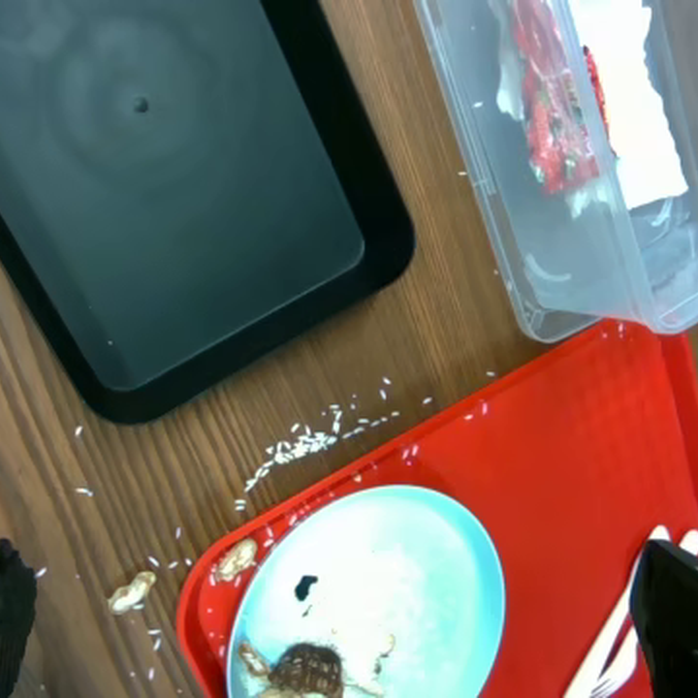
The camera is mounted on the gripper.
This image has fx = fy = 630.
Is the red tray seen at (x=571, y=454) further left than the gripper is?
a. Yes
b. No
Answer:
b
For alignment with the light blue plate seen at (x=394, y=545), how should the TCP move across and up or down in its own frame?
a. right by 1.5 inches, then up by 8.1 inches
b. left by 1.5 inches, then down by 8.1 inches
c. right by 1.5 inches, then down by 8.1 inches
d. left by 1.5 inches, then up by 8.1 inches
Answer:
c
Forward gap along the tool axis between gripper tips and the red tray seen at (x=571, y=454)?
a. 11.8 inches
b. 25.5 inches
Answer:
a
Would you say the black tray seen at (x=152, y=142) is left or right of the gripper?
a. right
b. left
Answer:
b
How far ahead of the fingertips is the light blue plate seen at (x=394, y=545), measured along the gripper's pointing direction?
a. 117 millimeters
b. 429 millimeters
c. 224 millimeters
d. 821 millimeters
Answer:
c
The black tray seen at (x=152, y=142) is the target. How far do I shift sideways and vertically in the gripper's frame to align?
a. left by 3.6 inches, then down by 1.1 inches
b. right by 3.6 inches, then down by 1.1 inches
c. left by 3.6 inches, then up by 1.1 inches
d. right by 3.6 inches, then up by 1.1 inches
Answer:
c
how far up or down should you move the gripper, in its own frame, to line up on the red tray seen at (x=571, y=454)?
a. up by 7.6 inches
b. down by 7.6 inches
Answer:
b
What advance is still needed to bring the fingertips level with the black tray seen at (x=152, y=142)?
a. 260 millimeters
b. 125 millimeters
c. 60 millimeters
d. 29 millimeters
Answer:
a
